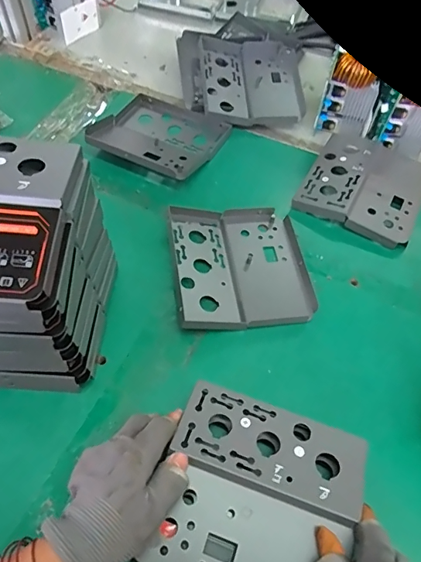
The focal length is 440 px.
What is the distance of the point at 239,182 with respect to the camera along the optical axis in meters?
0.592

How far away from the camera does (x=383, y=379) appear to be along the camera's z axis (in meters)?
0.440

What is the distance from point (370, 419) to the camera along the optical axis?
1.375ft

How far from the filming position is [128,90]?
27.37 inches

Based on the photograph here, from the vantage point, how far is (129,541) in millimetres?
290

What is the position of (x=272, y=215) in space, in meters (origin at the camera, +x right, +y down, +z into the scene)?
(0.077, -0.081, 0.542)

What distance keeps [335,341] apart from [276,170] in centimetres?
26.6

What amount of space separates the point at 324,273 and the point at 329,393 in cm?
14.2

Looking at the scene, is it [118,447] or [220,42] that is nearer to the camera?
[118,447]

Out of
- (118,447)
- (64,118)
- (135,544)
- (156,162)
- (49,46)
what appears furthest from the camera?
(49,46)

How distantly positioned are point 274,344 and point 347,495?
0.506 feet

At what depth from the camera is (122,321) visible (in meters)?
0.458

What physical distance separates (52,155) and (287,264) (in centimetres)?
28.3

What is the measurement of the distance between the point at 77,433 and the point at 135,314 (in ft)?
0.425

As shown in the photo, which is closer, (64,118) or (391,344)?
(391,344)

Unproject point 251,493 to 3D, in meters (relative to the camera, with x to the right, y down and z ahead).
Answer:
(0.032, 0.166, 0.342)

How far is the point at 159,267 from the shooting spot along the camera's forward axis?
1.633ft

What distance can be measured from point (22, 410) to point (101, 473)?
5.62 inches

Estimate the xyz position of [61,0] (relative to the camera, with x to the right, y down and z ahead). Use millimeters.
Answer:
(-244, -460, 719)

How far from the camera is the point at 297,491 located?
340 millimetres

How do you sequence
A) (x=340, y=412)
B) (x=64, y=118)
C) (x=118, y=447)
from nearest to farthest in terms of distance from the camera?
(x=118, y=447)
(x=340, y=412)
(x=64, y=118)

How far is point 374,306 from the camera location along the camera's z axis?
1.590 ft

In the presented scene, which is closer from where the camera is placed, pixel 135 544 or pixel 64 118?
pixel 135 544
